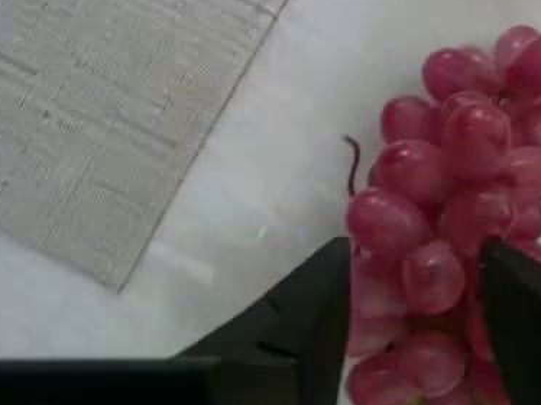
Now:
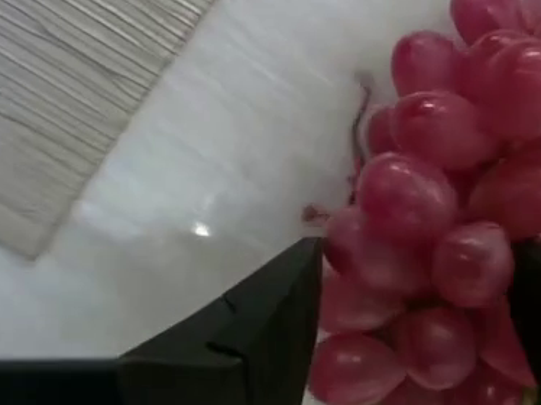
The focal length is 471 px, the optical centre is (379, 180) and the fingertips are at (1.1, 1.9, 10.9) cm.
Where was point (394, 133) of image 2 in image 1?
[377, 175]
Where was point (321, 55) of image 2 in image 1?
[332, 111]
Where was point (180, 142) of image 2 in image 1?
[224, 190]
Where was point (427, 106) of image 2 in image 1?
[403, 154]
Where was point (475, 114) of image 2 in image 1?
[442, 159]
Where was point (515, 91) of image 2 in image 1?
[467, 143]
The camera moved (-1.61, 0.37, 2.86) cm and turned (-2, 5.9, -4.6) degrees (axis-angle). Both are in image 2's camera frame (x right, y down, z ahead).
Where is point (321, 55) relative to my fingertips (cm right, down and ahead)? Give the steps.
Match in image 1: (332, 111)
Lens distortion: small
Without the rotation = (332, 111) rotated by (2, -5.9, 4.6) degrees = (288, 87)
Shift in x = 288 - 321 = -33 px
Pixels from centre = 288 - 379 = -91 px
Depth = (focal length · move right - pixels from centre · move ahead) / shift = (471 · (-1.61) - (-91) · 2.86) / (-33) = (-758.31 - (-260.26)) / (-33) = -498.05 / (-33) = 15.1 cm
Right of the camera = (x - centre x) · depth / focal length = (321 - 379) · 15.1 / 471 = -1.9 cm
Down from the camera = (y - centre y) · depth / focal length = (55 - 180) · 15.1 / 471 = -4.0 cm
From the fingertips = (right, down, depth) - fingertips = (-1.9, -4.0, 15.1) - (1.1, 1.9, 10.9) = (-3.0, -5.9, 4.2) cm
Would closing now pinch that exact spot? no
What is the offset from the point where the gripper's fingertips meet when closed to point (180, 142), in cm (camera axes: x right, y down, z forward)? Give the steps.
Match in image 1: (224, 190)
Lens distortion: small
Without the rotation = (224, 190) rotated by (2, -5.9, 4.6) degrees = (168, 159)
Shift in y = 159 - 142 = 17 px
Pixels from centre = 159 - 180 = -21 px
Depth = (focal length · move down - pixels from centre · move ahead) / shift = (471 · 0.37 - (-21) · 2.86) / 17 = (174.27 - (-60.06)) / 17 = 234.33 / 17 = 13.8 cm
Right of the camera = (x - centre x) · depth / focal length = (180 - 379) · 13.8 / 471 = -5.8 cm
Down from the camera = (y - centre y) · depth / focal length = (142 - 180) · 13.8 / 471 = -1.1 cm
From the fingertips = (right, down, depth) - fingertips = (-5.8, -1.1, 13.8) - (1.1, 1.9, 10.9) = (-6.9, -3.0, 2.9) cm
Would closing now pinch that exact spot? no
